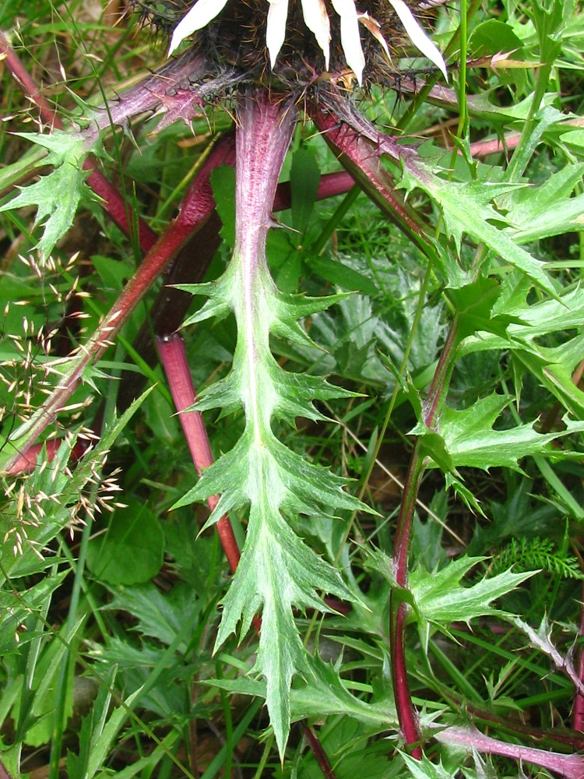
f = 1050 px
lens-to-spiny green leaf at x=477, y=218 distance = 0.208 meters.
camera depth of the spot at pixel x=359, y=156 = 0.226 meters.
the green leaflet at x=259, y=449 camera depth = 0.210 meters.
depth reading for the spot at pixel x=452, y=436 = 0.218 meters.
